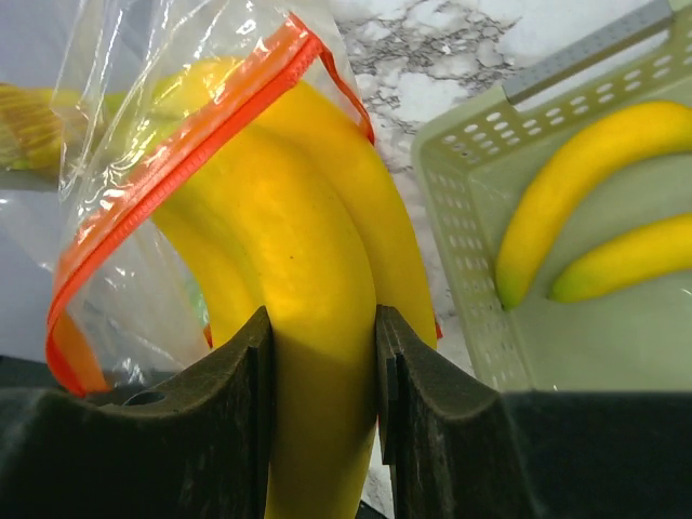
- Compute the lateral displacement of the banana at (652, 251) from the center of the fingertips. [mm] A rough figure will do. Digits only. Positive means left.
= -180
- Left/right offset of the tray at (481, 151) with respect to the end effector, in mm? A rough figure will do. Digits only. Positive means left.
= -103
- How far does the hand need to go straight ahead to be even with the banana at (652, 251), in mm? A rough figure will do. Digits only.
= 72
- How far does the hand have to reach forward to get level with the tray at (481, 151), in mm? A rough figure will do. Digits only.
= 166
